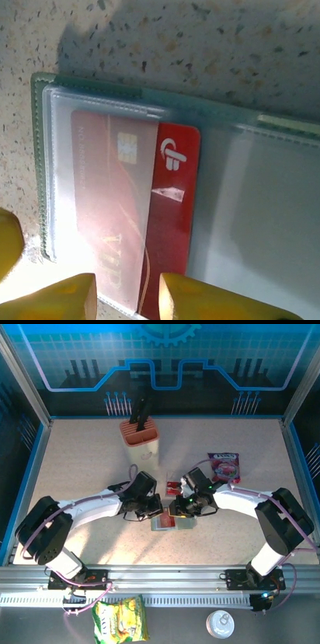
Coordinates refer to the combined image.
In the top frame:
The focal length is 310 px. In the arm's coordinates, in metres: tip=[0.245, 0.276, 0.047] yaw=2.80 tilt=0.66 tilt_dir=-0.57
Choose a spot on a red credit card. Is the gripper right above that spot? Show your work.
Red credit card: pixel (172, 211)
Spot straight below the gripper: (170, 250)
Error right in the image ≈ 0.001 m
Error up in the image ≈ 0.016 m
Image right, in the arm's axes = (cos(yaw), sin(yaw)) = (cos(2.80), sin(2.80)) = (-0.942, 0.335)
Image up, in the arm's axes = (-sin(yaw), cos(yaw)) = (-0.335, -0.942)
Move = error right * image right + error up * image up = 0.001 * (-0.942, 0.335) + 0.016 * (-0.335, -0.942) = (-0.006, -0.015) m
Goal = tip + move = (0.245, 0.276) + (-0.006, -0.015) = (0.239, 0.261) m
Length of the move = sqrt((-0.006)^2 + (-0.015)^2) = 0.016 m
Lined up (within 0.02 m)? 0.016 < 0.02, so yes
